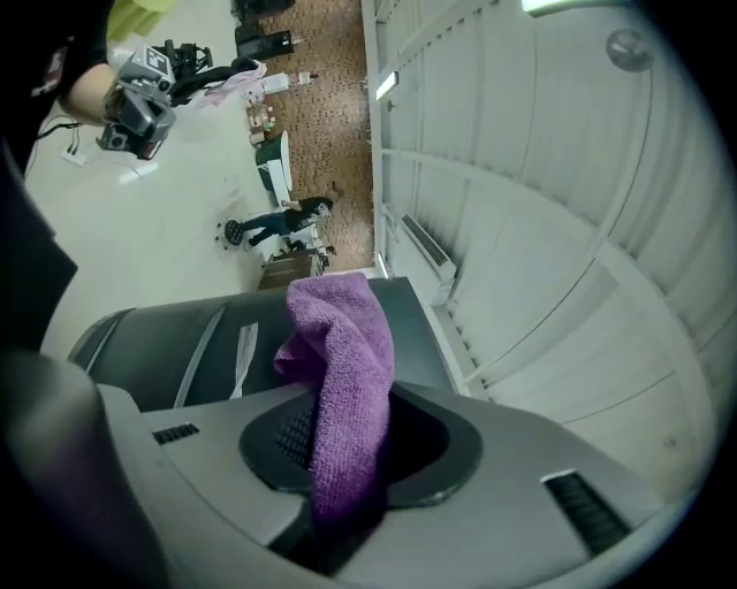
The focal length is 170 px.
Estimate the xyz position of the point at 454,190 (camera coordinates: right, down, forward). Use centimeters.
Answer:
(102.5, -115.1, 171.0)

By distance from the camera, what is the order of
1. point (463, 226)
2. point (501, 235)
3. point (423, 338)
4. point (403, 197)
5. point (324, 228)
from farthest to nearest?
point (324, 228) → point (403, 197) → point (463, 226) → point (501, 235) → point (423, 338)

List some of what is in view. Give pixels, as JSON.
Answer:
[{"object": "cloth", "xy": [342, 391]}]

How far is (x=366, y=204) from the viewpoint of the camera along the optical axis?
4.012 meters

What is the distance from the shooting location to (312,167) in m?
3.311

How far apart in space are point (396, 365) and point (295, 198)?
14.874ft

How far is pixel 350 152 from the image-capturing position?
3187 mm

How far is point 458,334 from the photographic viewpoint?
2.056 meters

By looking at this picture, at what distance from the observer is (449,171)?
1.682 meters

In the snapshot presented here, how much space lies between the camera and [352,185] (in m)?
3.688

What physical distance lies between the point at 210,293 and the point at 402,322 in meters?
2.225

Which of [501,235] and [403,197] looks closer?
[501,235]

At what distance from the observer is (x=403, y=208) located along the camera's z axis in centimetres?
333.2

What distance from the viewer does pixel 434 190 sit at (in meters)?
2.105

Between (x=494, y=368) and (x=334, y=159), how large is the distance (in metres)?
4.572

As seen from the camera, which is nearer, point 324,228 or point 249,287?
point 249,287

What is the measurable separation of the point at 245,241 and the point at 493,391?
12.582ft

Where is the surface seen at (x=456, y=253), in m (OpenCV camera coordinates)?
(1.105, -0.441, 1.937)
